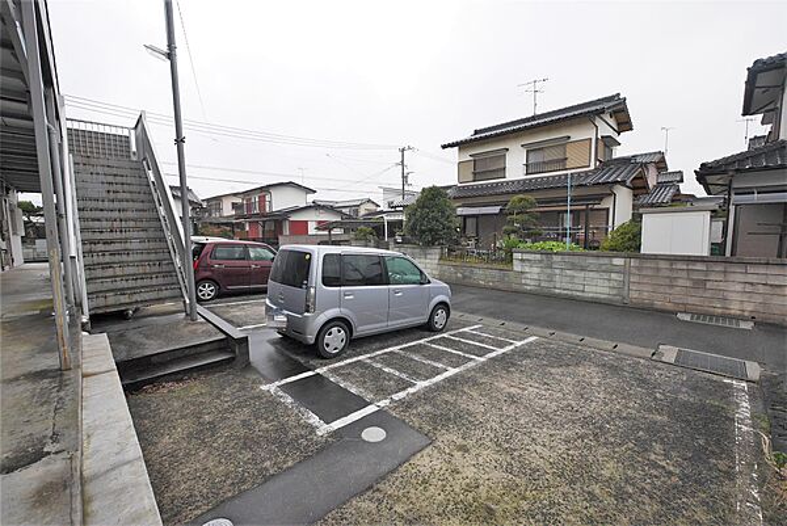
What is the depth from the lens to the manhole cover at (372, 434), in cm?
287.7
